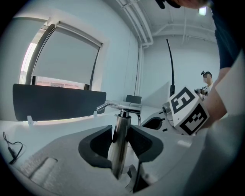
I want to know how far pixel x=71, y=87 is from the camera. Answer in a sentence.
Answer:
Pixel x=71, y=87 sits about 60.3 cm away.
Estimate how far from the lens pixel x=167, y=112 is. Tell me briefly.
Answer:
Estimated at 11.7 cm.
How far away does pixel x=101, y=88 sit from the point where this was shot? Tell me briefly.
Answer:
64.9 cm, roughly.
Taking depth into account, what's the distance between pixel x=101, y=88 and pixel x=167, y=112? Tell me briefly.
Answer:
Around 64.9 cm.
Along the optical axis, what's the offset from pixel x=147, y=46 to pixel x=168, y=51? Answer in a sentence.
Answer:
That's about -21.9 cm.
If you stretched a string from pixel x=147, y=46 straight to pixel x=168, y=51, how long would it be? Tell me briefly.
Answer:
Straight line: 68.6 cm.
